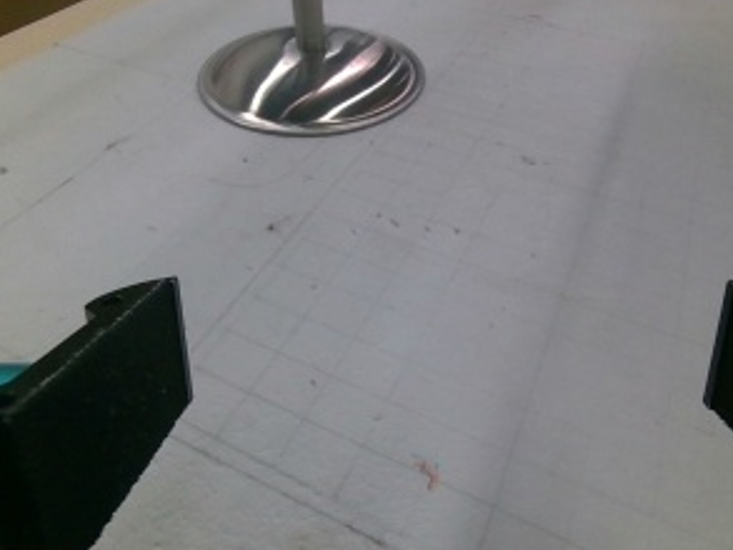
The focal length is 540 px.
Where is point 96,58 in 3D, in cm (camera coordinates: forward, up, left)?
(37.9, 14.9, 18.5)

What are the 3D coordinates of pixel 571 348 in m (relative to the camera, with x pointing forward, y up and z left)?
(0.214, -0.030, -0.082)

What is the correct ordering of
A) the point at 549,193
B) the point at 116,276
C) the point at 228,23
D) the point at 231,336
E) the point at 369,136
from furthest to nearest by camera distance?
the point at 228,23 > the point at 369,136 > the point at 549,193 > the point at 116,276 > the point at 231,336

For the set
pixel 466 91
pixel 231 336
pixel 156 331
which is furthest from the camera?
pixel 466 91

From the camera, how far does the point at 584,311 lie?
0.227 meters

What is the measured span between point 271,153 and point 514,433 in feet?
0.651

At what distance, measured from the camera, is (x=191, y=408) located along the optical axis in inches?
7.80

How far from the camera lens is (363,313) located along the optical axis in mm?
227

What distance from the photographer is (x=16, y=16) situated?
142.9cm

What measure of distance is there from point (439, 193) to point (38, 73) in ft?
0.931

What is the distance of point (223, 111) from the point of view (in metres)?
0.327

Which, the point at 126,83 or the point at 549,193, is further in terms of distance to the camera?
the point at 126,83

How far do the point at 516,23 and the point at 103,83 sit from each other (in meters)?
0.304

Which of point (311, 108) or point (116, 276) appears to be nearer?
point (116, 276)

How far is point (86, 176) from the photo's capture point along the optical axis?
0.291 m

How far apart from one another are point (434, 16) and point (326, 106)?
16.4cm

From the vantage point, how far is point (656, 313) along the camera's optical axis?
22.5 centimetres

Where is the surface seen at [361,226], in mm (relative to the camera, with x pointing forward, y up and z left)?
(263, 24, 2)

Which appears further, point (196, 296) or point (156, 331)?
point (196, 296)

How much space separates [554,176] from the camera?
0.289m

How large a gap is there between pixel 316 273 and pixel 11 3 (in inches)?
63.38

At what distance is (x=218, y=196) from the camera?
27.9cm

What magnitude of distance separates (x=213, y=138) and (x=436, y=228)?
0.143 metres
